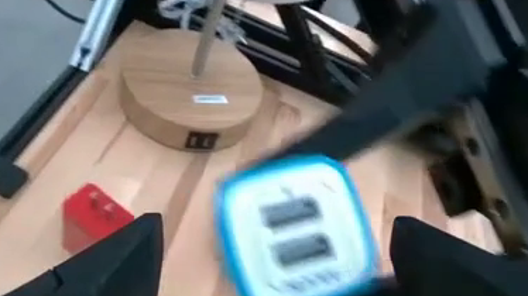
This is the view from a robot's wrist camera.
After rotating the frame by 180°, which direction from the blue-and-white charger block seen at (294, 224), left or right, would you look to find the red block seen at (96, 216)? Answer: right
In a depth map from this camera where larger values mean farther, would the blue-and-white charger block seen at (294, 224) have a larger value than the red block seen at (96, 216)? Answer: no
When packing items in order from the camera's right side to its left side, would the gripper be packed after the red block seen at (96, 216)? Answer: no
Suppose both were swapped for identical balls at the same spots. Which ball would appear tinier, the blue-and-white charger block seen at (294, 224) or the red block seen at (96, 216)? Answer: the red block
